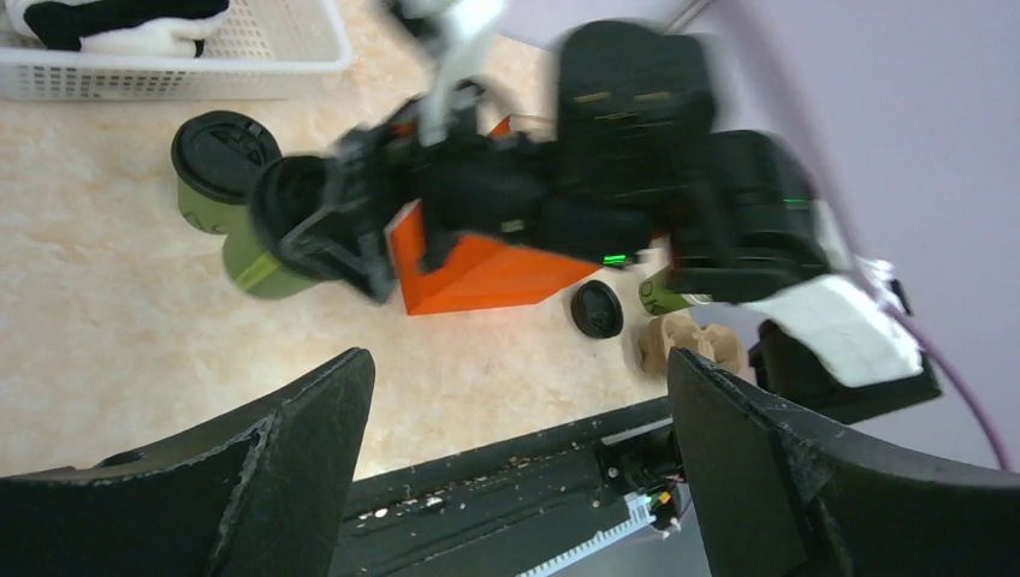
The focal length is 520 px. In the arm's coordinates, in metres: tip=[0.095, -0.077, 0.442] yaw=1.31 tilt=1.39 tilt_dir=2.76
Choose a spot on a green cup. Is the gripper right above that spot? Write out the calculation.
Green cup: at (224, 147)
Spot straight below the gripper: (244, 493)
Error right in the picture ≈ -0.098 m
Error up in the picture ≈ 0.270 m
Picture right, in the arm's axes = (cos(yaw), sin(yaw)) = (cos(1.31), sin(1.31)) = (0.258, 0.966)
Picture up, in the arm's axes = (-sin(yaw), cos(yaw)) = (-0.966, 0.258)
Move = error right × picture right + error up × picture up = -0.098 × (0.258, 0.966) + 0.270 × (-0.966, 0.258) = (-0.286, -0.025) m
Goal = tip + move = (0.095, -0.077) + (-0.286, -0.025) = (-0.191, -0.102) m
Distance to move = √((-0.286)² + (-0.025)²) = 0.287 m
Lined up (within 0.02 m)? 0.287 ≥ 0.02, so no
